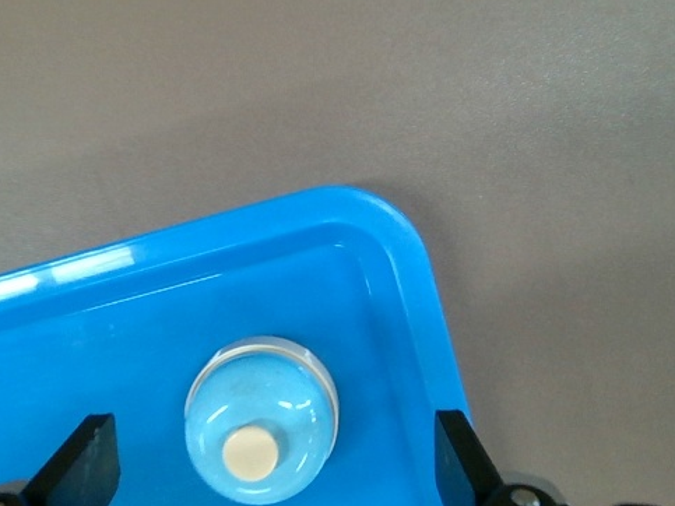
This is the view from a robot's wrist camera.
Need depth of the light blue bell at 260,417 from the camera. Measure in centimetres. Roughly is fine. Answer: about 20cm
